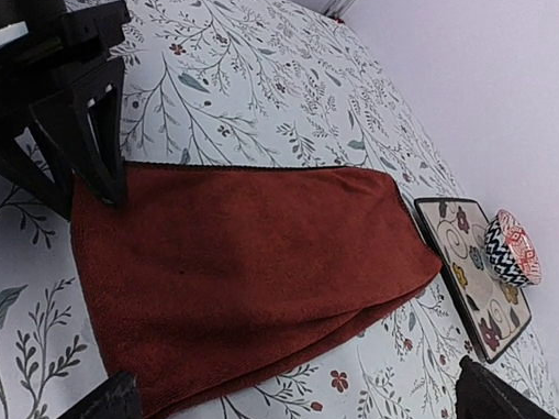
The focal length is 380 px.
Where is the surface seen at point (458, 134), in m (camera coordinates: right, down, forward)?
(0.303, -0.126, 0.576)

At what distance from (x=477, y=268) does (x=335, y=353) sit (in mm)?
288

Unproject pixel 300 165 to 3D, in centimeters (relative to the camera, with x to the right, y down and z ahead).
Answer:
(2.0, -4.2, 35.3)

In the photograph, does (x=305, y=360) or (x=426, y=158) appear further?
(x=426, y=158)

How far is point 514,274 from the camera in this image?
0.400 meters

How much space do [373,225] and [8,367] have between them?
0.999 feet

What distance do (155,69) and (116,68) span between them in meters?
0.141

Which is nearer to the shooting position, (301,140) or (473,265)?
(301,140)

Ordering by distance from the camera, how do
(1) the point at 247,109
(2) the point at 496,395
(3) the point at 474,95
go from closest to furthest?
(2) the point at 496,395 < (1) the point at 247,109 < (3) the point at 474,95

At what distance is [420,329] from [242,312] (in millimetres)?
197

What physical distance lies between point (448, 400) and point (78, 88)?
1.207 feet

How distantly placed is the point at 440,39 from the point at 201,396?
0.654 m

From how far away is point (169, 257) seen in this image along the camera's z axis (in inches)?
8.37

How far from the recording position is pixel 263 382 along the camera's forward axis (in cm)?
21.3

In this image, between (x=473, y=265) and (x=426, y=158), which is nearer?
(x=473, y=265)

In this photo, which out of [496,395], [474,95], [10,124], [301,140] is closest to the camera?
[496,395]

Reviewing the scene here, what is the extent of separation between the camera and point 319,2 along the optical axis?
0.712 metres

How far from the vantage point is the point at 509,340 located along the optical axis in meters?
0.378

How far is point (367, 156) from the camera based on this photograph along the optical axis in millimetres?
439

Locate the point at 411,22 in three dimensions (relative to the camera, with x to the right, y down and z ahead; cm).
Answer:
(24.8, -35.4, 61.8)

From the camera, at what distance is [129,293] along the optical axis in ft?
0.608

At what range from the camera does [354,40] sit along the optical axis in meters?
0.680

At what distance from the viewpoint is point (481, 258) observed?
463mm
